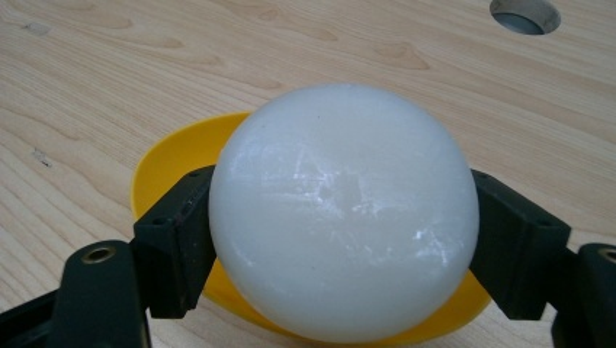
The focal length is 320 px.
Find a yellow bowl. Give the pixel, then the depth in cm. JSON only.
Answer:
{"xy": [170, 163], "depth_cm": 12.3}

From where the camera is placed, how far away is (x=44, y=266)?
154mm

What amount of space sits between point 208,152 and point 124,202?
7.8 centimetres

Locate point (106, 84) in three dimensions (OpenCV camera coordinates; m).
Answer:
(-0.135, -0.060, 0.211)

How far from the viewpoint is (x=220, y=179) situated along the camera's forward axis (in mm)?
72

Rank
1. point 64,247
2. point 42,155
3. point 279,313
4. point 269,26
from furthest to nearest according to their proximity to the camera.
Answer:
point 269,26 > point 42,155 > point 64,247 > point 279,313

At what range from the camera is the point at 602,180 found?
171 millimetres

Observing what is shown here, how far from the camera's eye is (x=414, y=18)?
236mm

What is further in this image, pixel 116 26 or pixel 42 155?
pixel 116 26

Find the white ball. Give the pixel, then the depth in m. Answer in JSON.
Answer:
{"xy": [343, 213], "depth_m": 0.065}

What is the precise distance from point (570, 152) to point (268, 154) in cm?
19.3

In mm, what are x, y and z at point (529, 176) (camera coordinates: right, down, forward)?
(122, 1, 172)

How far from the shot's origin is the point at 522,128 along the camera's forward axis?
18.8 cm

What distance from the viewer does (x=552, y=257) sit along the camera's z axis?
0.065m

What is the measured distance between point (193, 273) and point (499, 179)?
0.166 meters

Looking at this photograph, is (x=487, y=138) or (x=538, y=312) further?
(x=487, y=138)

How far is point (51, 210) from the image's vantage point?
16.8 cm

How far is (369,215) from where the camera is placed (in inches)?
2.54
